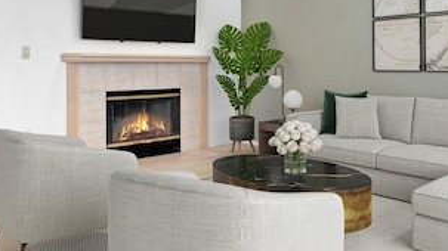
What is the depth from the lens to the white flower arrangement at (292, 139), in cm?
311.7
